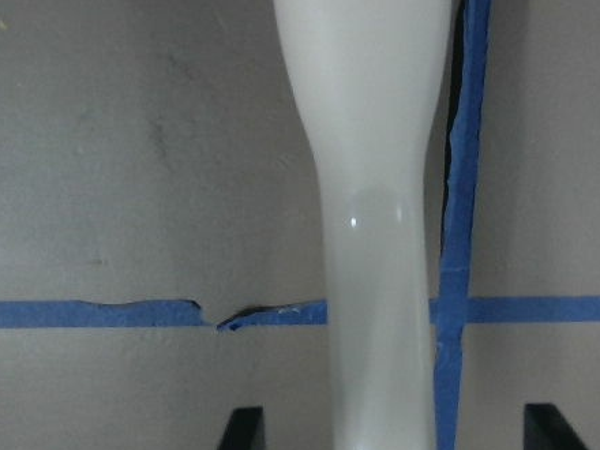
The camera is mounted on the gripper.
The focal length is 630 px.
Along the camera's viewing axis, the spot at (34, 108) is 190mm out.
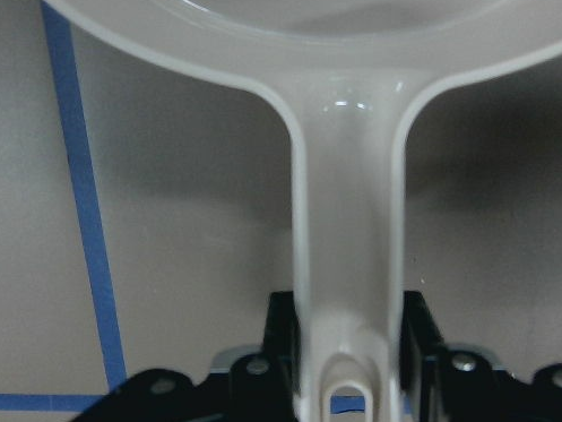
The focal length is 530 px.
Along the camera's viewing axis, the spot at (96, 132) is 215mm out.
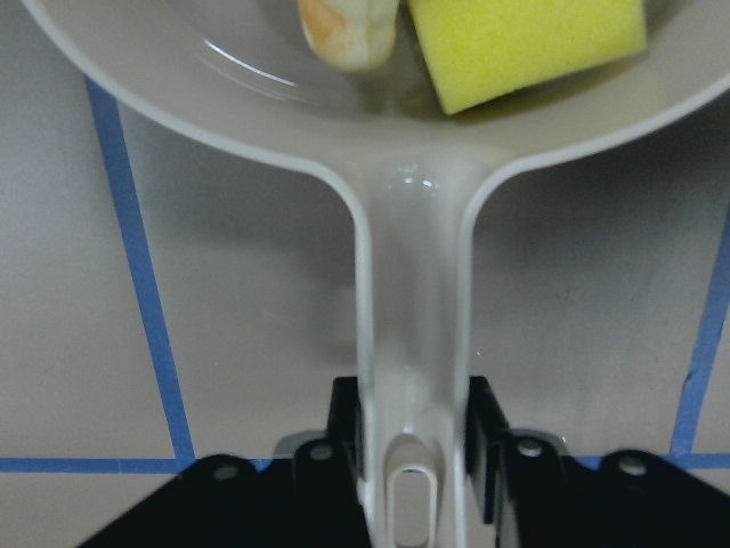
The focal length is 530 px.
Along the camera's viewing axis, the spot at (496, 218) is 207mm out.
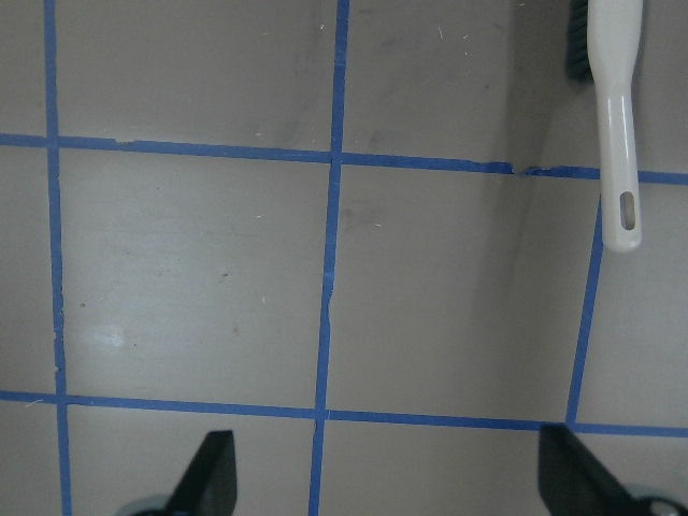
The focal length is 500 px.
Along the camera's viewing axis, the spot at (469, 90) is 420mm out.
